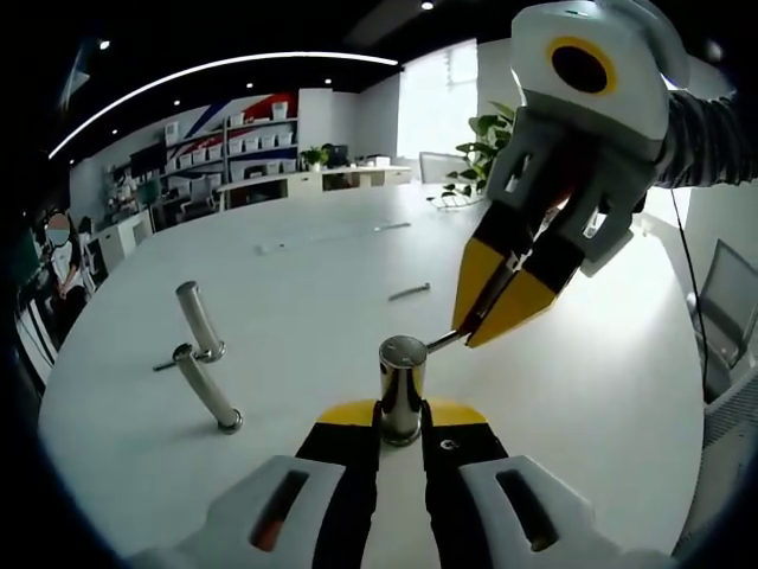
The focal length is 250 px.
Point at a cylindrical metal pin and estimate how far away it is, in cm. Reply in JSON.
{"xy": [400, 352], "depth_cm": 10.0}
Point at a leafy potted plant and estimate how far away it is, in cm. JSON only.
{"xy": [493, 129], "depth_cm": 65.3}
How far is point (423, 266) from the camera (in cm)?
32.4
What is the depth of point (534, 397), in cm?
14.5
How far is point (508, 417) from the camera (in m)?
0.133
